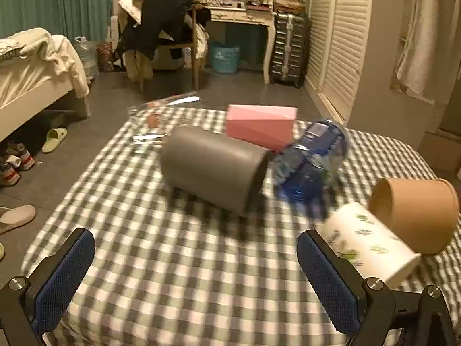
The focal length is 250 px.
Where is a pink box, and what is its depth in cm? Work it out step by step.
Pixel: (261, 125)
Edges: (225, 125), (293, 129)
Size in the image = √((293 - 225)² + (129 - 125)²) = 68 px
Actual size ≈ 9.5 cm
Depth = focal length · actual size / size in the image = 250 · 9.5 / 68 = 34.9 cm
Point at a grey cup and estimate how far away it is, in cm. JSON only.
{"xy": [212, 169], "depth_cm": 22.3}
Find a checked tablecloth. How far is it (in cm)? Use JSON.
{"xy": [172, 272], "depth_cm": 19.1}
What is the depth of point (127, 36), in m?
1.627
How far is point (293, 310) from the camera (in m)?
0.160
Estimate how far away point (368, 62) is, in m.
0.956
